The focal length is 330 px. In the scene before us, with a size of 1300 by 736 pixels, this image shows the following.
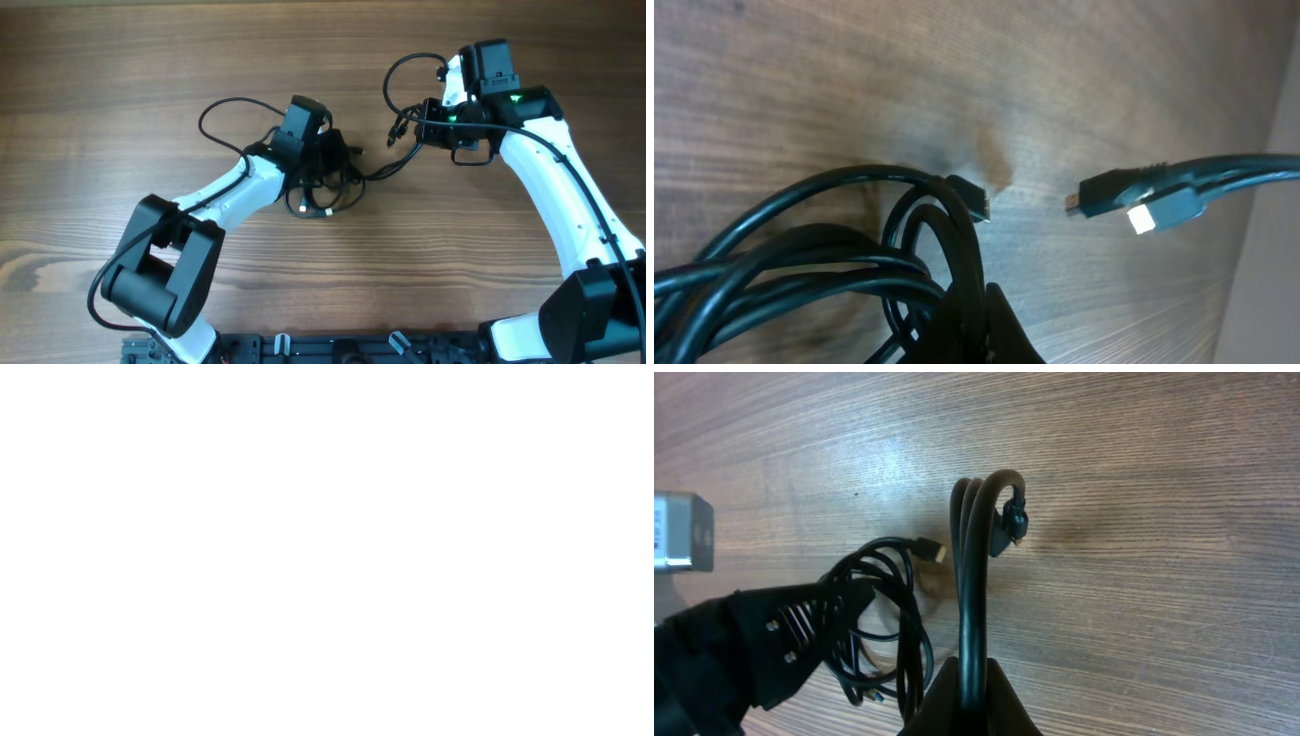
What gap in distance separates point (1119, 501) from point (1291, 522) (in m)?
0.09

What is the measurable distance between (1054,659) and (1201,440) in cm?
17.3

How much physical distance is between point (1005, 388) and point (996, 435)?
0.03 m

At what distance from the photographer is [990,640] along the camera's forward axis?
26.3cm

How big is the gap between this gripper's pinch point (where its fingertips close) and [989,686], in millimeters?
23

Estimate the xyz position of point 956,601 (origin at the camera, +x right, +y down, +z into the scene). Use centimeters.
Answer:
(-1.4, 3.9, 27.1)

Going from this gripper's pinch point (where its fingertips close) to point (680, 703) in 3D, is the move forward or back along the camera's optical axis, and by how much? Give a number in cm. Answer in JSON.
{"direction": "forward", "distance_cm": 5.7}

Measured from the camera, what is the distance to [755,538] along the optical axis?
1.192ft

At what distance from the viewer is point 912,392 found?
265 mm

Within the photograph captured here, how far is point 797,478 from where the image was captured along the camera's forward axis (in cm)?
32.7

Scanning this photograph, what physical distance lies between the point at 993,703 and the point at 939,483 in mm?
220

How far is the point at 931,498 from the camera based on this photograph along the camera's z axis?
0.27m

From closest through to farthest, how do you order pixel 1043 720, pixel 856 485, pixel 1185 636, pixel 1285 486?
1. pixel 1285 486
2. pixel 1185 636
3. pixel 1043 720
4. pixel 856 485

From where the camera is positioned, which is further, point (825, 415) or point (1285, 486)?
point (825, 415)

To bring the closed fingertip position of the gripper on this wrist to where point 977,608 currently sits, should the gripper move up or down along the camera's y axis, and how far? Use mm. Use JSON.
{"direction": "up", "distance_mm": 22}

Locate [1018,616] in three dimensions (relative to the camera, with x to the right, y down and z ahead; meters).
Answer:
(0.034, 0.048, 0.252)

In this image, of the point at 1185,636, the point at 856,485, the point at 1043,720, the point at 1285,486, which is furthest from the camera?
the point at 856,485

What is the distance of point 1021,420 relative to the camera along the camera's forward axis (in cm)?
23.3

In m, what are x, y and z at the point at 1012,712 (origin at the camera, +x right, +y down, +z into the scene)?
(0.007, 0.030, 0.062)

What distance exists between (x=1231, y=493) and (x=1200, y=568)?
47 millimetres

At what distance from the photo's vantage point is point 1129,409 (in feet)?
0.68

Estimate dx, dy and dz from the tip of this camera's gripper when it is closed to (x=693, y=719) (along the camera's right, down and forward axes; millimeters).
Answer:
(-131, 42, 57)

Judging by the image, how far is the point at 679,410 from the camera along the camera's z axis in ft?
1.28

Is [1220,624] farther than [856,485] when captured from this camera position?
No

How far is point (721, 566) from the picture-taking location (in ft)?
1.29

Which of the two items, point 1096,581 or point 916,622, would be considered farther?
point 916,622

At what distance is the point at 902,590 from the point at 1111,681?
170mm
